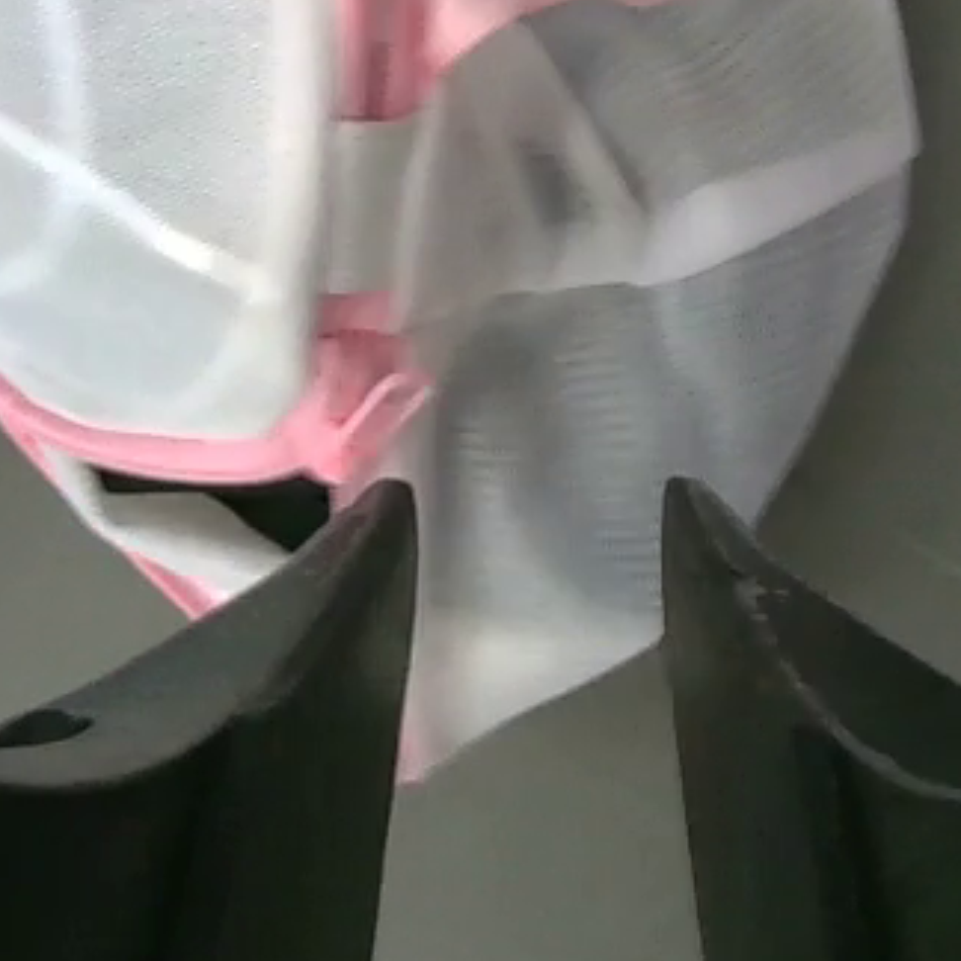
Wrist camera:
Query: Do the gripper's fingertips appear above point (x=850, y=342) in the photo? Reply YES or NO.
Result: NO.
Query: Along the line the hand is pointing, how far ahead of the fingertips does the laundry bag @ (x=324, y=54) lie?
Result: About 26 millimeters, forward only.
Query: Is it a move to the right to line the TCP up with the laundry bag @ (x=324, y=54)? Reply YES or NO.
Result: NO
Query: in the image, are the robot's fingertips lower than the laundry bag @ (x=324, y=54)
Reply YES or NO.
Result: YES.
